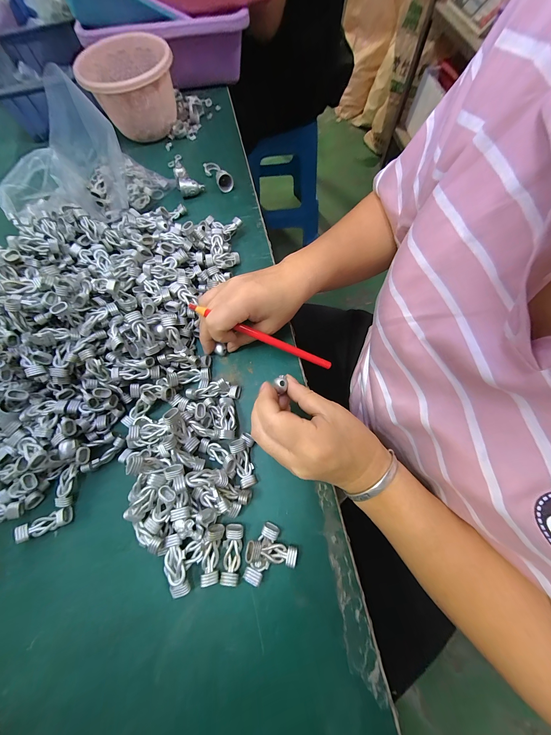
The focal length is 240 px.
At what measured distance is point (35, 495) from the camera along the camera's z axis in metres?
0.233

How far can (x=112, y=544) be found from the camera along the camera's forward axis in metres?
0.224

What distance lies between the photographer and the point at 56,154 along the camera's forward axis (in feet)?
1.080

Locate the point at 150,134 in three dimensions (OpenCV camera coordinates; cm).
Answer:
(-22.3, -41.6, 43.4)

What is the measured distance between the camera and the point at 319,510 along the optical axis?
0.228 m

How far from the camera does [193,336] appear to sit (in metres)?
0.295

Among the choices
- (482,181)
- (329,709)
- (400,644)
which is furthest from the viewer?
(400,644)

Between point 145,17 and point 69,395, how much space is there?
0.620 m

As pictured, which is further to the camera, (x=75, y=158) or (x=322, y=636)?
(x=75, y=158)

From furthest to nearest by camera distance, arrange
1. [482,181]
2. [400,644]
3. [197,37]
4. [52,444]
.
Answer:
[197,37] > [400,644] > [52,444] > [482,181]

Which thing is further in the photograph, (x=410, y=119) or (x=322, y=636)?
(x=410, y=119)

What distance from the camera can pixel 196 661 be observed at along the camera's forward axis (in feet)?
0.638

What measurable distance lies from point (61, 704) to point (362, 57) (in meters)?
2.148

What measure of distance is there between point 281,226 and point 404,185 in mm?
1030

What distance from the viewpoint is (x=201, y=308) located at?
0.782 feet

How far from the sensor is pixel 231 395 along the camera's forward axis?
264 millimetres

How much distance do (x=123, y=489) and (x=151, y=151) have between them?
0.551m

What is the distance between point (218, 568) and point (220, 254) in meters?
0.342

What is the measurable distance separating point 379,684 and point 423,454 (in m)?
0.176

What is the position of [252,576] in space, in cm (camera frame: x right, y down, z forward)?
(-2.0, 17.5, 20.4)

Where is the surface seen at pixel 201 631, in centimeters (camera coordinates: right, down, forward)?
(-6.0, 21.6, 19.9)

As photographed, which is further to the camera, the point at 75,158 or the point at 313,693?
the point at 75,158

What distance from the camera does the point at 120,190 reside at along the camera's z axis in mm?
351
